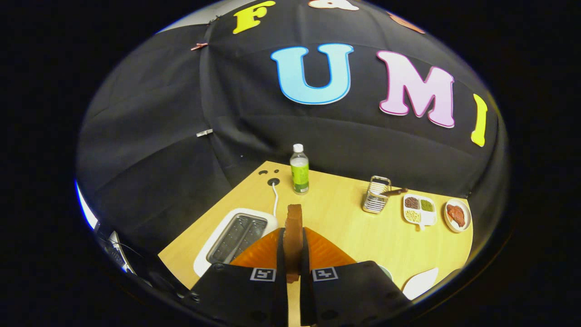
Operator: How far off is the table located at (x=345, y=222) from whoever took this picture?
Robot: 43.5 cm.
Operator: The white toaster located at (x=233, y=238) is how far from the camera?
Robot: 24.3 cm.
Operator: quick check: the spot at pixel (x=292, y=187) or the spot at pixel (x=226, y=134) closer to cam?
Robot: The spot at pixel (x=292, y=187).
